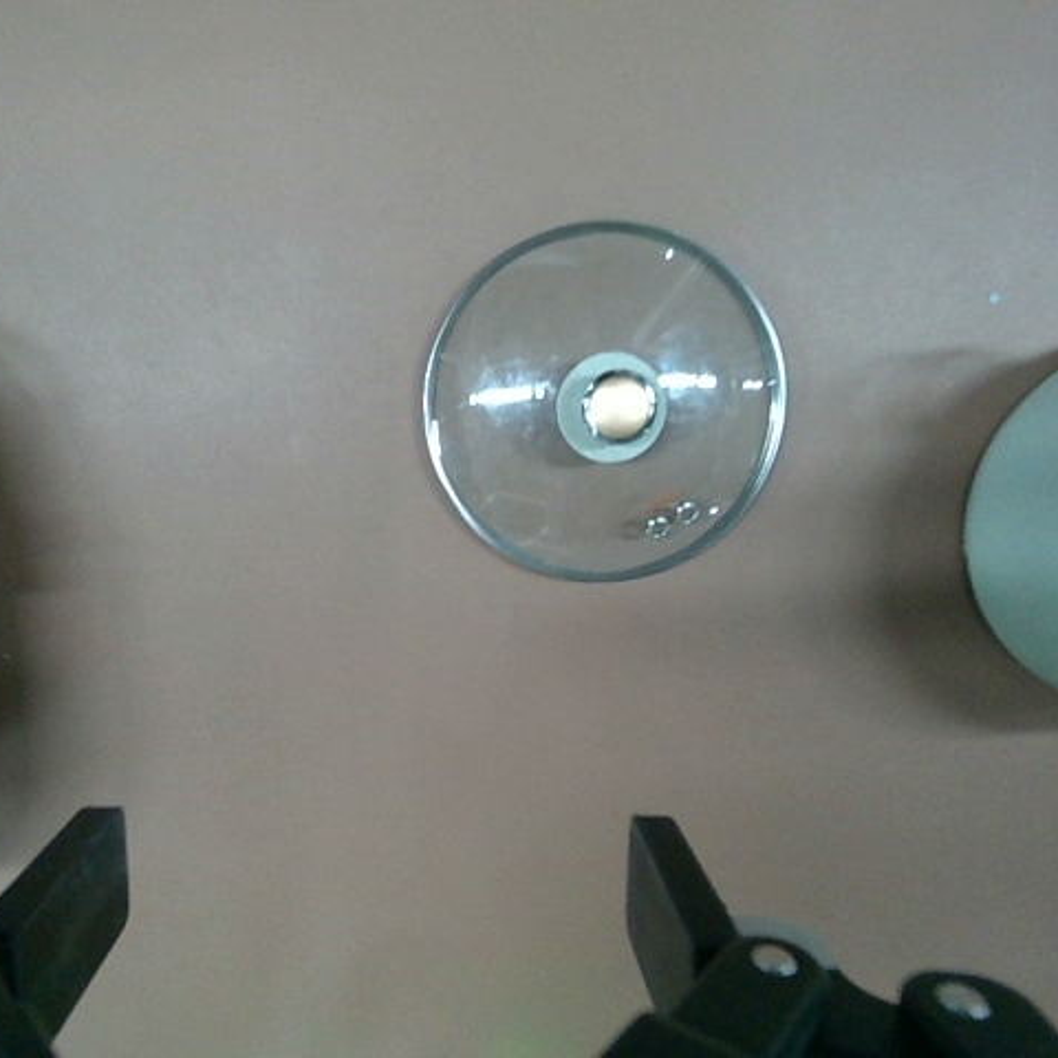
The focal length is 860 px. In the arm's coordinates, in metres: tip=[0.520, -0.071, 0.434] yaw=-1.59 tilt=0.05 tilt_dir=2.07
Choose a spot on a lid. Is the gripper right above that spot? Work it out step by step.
Lid: pixel (605, 375)
Going straight down, the gripper lands at: (444, 557)
Gap right in the image ≈ 0.105 m
Gap up in the image ≈ 0.119 m
Image right, in the arm's axes = (cos(yaw), sin(yaw)) = (cos(-1.59), sin(-1.59)) = (-0.019, -1.000)
Image up, in the arm's axes = (-sin(yaw), cos(yaw)) = (1.000, -0.019)
Move = gap right × image right + gap up × image up = 0.105 × (-0.019, -1.000) + 0.119 × (1.000, -0.019) = (0.117, -0.107) m
Target = tip + move = (0.520, -0.071) + (0.117, -0.107) = (0.637, -0.178) m
Distance to move = √(0.117² + (-0.107)²) = 0.159 m
Lined up (within 0.02 m)? 0.159 ≥ 0.02, so no
